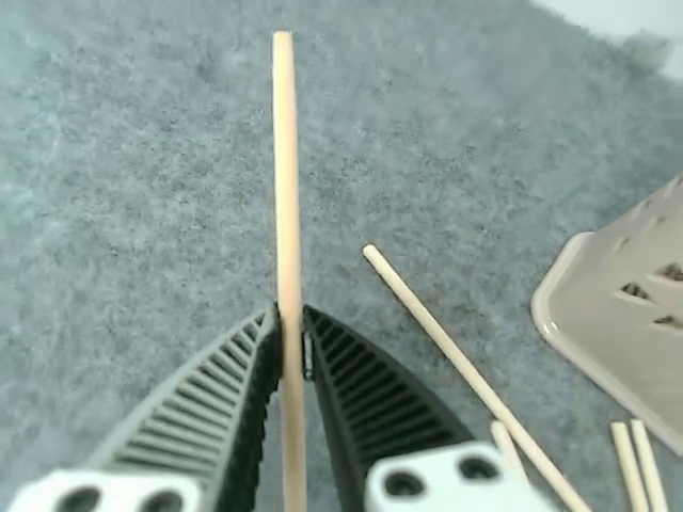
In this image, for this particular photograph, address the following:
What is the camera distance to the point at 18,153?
0.191m

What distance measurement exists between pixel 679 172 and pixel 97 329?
32.5cm

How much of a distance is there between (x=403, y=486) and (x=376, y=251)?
0.462 feet

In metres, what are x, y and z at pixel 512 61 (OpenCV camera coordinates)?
(0.107, -0.122, 0.301)

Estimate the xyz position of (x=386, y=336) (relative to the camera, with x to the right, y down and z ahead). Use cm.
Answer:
(1.9, 3.2, 19.7)

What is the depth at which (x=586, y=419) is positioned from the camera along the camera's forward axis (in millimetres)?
204

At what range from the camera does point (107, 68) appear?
8.68 inches

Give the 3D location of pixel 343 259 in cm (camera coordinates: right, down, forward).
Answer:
(0.1, 0.1, 20.7)

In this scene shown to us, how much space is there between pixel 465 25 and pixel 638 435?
0.249 metres

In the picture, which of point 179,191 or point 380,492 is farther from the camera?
point 179,191

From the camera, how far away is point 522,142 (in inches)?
10.58

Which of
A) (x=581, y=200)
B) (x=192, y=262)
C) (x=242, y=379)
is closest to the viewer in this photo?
(x=242, y=379)

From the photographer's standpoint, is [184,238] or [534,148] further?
[534,148]

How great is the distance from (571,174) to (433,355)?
142mm

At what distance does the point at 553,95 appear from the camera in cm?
29.5

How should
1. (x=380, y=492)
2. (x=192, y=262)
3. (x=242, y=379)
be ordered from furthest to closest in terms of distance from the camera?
(x=192, y=262) → (x=242, y=379) → (x=380, y=492)

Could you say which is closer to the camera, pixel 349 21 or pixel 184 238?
pixel 184 238

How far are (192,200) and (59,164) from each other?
0.174 ft

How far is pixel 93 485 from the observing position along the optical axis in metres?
0.071

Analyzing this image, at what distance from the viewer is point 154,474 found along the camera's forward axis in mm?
75

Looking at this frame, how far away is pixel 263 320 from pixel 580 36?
1.077 feet

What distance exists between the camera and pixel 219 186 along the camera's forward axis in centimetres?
20.8

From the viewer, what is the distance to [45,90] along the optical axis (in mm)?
207
